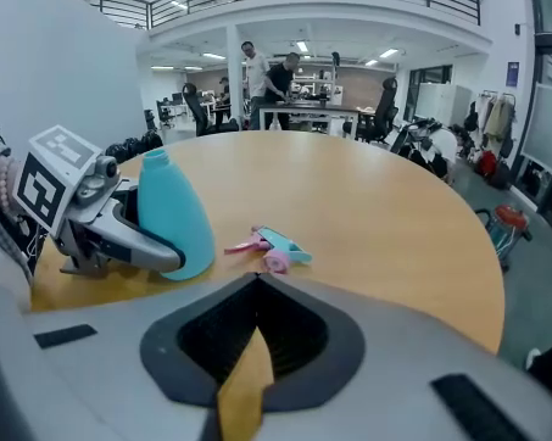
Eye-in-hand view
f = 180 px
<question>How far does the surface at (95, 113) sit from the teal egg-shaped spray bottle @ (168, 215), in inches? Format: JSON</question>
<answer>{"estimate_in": 119.2}</answer>
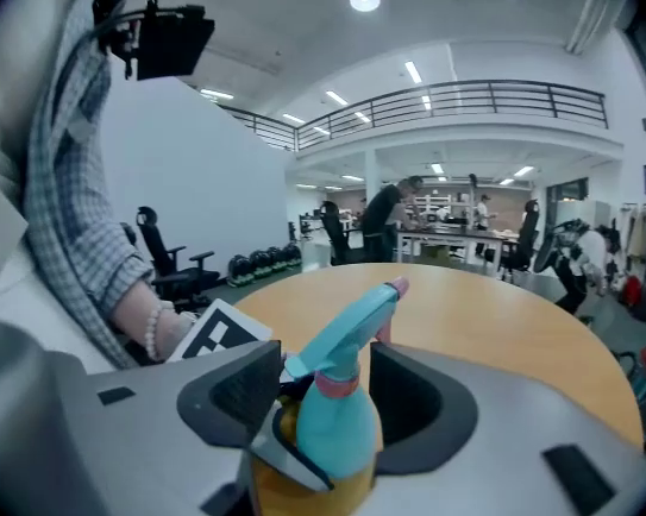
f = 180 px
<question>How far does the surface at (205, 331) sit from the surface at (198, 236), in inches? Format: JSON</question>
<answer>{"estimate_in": 102.4}</answer>
